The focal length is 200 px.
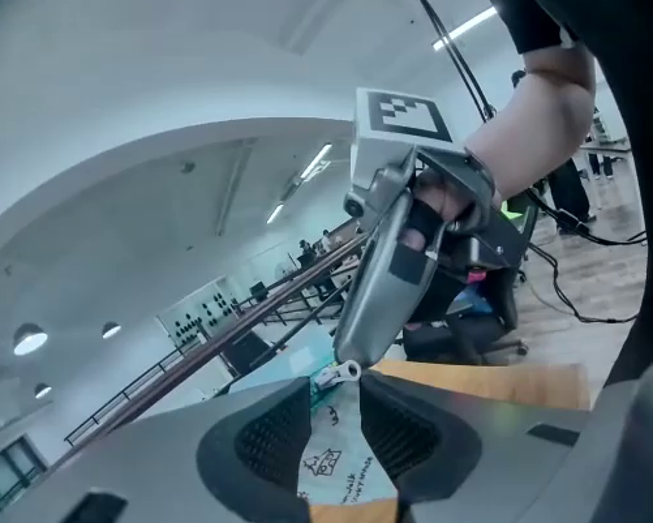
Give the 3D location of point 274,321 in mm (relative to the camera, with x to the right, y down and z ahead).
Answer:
(-1293, 1464, 4627)

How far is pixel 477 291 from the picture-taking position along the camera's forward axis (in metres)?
0.786

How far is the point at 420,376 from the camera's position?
0.340 metres

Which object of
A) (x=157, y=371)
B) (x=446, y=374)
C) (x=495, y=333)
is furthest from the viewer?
(x=157, y=371)

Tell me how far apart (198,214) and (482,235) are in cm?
547.3

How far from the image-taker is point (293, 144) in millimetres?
4089

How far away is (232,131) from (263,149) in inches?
113.29

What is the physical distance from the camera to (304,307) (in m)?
3.034

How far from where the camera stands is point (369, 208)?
0.156 m

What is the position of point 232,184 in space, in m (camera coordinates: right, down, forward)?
(-2.027, -1.699, 3.985)

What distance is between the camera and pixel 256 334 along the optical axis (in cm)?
549.8

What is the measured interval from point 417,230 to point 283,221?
6.854m

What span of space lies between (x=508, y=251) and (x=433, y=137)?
103mm

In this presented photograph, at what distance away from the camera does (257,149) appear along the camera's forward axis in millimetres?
3559

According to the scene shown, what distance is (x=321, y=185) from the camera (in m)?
6.108

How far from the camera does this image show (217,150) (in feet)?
9.679

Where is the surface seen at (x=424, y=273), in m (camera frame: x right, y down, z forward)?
(0.060, 0.006, 0.113)

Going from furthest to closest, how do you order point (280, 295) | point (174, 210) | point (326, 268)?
1. point (174, 210)
2. point (326, 268)
3. point (280, 295)

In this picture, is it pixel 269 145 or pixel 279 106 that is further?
pixel 269 145

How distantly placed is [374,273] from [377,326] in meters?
0.032

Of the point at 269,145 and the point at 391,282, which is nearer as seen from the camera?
the point at 391,282

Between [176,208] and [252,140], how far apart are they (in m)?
2.093

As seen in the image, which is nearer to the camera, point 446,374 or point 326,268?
point 446,374
